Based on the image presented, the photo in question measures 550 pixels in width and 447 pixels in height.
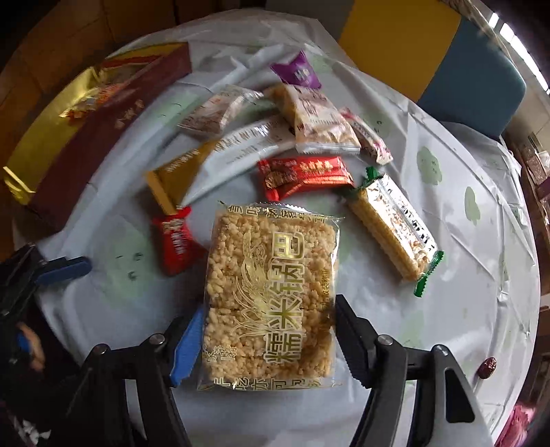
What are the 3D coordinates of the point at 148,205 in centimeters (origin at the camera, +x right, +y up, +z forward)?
(-9.4, 2.6, 14.2)

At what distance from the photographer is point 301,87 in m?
0.16

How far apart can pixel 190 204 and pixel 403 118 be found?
291mm

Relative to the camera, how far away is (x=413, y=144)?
0.656ft

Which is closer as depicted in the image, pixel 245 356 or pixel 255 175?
pixel 245 356

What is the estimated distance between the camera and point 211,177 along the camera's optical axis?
5.54 inches

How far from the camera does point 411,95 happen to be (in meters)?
0.52

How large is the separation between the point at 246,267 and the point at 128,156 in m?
0.17

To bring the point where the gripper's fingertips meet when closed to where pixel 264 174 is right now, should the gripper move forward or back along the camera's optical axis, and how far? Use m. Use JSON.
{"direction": "forward", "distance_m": 0.022}

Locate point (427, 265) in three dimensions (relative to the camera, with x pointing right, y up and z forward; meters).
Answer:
(0.130, -0.022, 0.139)

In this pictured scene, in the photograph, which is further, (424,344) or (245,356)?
(424,344)

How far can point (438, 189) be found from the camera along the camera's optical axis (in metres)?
0.19

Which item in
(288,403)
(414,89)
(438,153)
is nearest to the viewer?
(288,403)

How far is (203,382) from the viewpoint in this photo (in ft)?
0.27

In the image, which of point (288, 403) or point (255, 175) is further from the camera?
point (255, 175)

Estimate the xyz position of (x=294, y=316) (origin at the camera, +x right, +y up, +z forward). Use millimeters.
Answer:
(11, -34, 90)

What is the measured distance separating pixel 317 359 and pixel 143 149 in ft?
0.72

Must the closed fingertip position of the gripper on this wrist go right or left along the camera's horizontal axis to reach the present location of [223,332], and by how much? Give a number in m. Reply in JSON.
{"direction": "left", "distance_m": 0.022}

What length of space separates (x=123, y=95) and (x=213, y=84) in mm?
109

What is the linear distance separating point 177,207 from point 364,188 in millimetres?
139

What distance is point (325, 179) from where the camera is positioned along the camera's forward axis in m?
0.15

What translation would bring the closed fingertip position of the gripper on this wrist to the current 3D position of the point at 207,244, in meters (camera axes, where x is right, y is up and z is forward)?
(-0.045, 0.033, 0.010)

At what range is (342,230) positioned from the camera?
15.5cm

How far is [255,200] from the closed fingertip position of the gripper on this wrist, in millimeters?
71

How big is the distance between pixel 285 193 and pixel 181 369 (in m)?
0.13

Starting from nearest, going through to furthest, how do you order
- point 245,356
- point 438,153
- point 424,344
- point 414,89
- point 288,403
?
point 245,356 < point 288,403 < point 424,344 < point 438,153 < point 414,89

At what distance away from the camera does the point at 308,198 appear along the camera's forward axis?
160 mm
